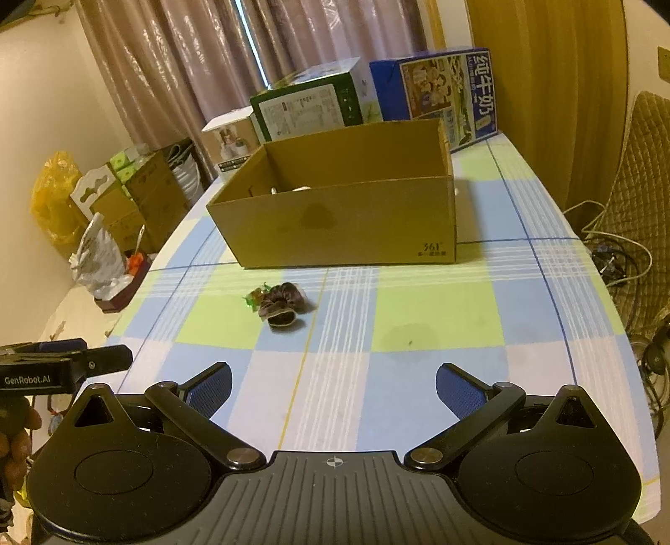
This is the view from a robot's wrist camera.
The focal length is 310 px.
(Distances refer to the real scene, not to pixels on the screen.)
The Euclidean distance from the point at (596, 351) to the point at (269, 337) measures 15.5 inches.
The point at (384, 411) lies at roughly 11.3 inches from the camera.
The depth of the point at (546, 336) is 11.3 inches.
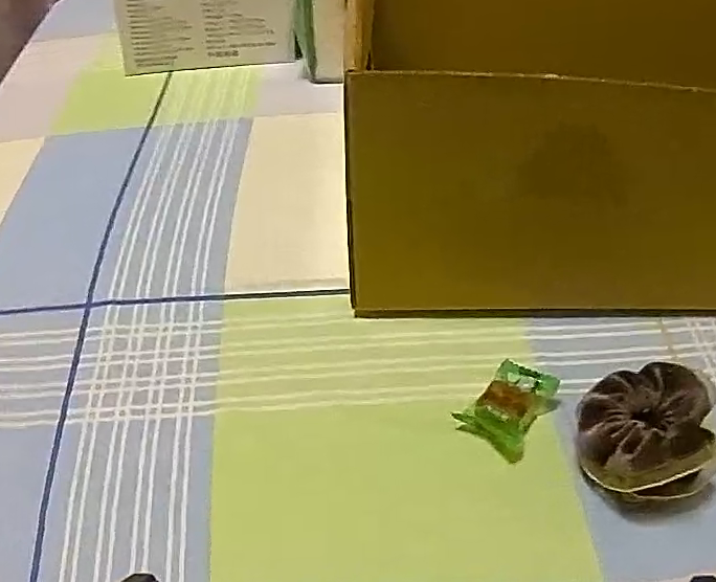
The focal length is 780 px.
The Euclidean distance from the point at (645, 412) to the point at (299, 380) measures 6.0 inches.
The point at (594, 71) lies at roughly 20.0 inches from the camera.
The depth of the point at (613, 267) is 14.1 inches.
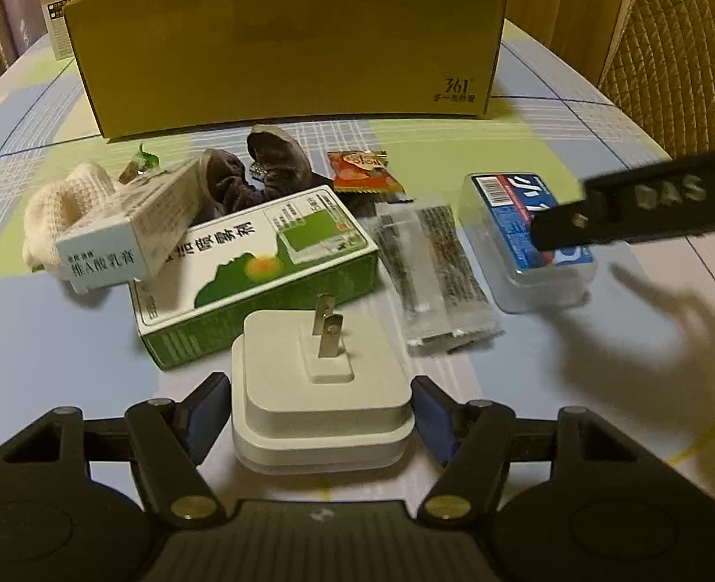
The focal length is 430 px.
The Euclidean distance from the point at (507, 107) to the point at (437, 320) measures 11.0 inches.
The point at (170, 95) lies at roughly 11.6 inches from the camera.
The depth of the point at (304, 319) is 6.2 inches.
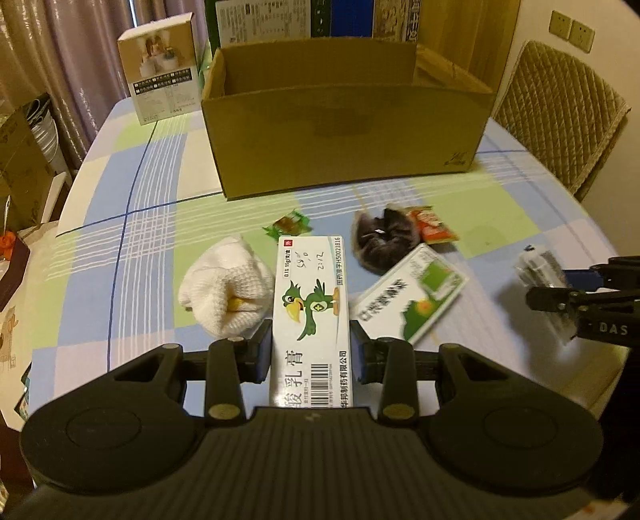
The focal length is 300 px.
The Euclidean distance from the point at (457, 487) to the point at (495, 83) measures 48.7 inches.
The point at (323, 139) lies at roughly 11.8 inches from the camera.
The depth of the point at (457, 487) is 1.4 inches.
